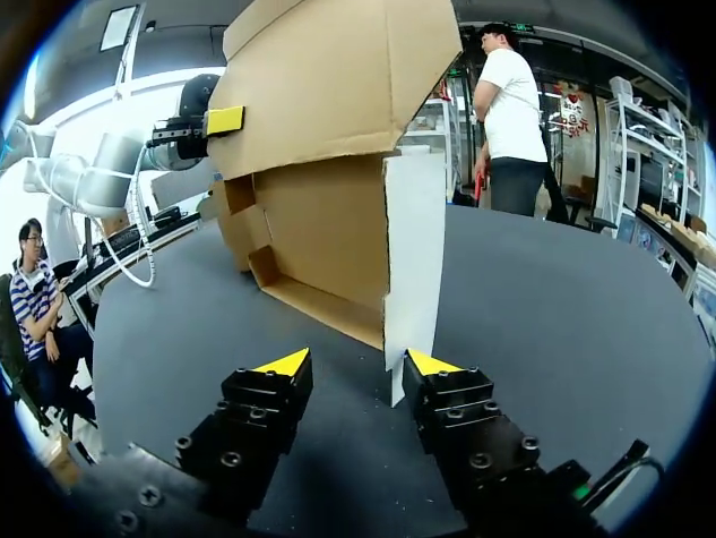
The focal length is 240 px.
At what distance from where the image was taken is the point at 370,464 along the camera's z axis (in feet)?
0.310

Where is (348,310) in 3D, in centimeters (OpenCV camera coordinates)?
(-0.8, 3.9, 21.8)

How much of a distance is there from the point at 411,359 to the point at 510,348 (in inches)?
4.21

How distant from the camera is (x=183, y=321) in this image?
8.72 inches

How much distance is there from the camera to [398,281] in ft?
0.297

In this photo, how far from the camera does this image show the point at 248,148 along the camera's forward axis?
0.155 metres

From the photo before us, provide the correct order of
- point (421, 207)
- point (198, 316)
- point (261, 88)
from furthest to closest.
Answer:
point (198, 316) → point (261, 88) → point (421, 207)

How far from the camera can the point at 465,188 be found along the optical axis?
2.362 meters

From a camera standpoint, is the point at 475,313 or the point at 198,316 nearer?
the point at 475,313

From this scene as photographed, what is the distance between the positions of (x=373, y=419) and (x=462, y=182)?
2.734 meters

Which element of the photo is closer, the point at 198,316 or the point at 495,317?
the point at 495,317

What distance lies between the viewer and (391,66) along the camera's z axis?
0.075 m

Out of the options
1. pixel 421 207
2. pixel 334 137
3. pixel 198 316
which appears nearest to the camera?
pixel 421 207

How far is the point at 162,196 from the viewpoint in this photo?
6.391 ft

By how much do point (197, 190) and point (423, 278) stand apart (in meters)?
3.032

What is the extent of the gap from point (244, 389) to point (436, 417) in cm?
6.6

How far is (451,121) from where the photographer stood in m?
2.016

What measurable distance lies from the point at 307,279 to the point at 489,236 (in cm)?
28.7

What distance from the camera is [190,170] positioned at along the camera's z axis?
7.191 ft

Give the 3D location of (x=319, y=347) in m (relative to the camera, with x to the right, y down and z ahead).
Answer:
(-0.031, 0.062, 0.181)

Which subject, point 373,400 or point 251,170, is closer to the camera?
point 373,400

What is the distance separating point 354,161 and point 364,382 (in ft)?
0.488

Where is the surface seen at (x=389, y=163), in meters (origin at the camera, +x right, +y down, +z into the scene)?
(0.010, -0.034, 0.071)
